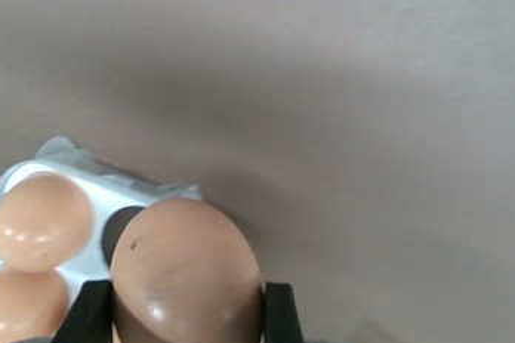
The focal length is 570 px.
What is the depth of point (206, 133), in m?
0.284
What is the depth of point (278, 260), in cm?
28.6
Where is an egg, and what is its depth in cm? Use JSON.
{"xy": [42, 222], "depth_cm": 24.6}
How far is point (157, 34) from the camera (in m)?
0.281
